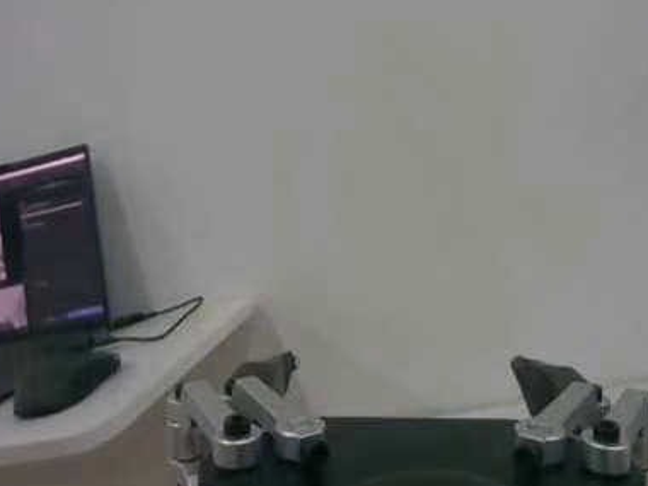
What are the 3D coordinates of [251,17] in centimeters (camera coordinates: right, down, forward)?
(-9.2, -29.1, 73.4)

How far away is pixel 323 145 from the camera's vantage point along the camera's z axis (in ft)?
2.405

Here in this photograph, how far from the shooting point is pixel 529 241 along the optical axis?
0.679 m

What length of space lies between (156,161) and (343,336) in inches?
13.89

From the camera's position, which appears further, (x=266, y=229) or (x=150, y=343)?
(x=266, y=229)

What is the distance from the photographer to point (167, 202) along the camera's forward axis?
80.4 cm

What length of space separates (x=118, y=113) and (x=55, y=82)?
0.105 metres

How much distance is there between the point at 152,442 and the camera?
86.9 centimetres

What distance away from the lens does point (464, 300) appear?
712mm

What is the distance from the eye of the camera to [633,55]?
2.028 feet

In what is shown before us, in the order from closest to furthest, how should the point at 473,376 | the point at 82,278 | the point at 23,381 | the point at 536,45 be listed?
the point at 23,381
the point at 536,45
the point at 473,376
the point at 82,278

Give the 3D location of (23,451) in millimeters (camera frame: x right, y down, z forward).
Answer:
(-236, 164, 471)

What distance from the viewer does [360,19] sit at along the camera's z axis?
69.7 cm

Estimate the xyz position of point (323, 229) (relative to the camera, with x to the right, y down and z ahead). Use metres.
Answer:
(0.001, -0.018, 0.749)

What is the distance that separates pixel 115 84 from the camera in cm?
80.0

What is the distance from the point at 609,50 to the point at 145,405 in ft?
2.049

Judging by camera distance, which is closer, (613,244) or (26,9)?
(613,244)

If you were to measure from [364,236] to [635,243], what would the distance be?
0.336m

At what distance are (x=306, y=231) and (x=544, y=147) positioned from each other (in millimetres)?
322

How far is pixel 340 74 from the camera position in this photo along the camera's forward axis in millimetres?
714

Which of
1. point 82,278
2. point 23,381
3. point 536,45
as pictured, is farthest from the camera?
point 82,278

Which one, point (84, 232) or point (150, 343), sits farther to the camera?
point (84, 232)

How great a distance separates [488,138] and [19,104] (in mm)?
661
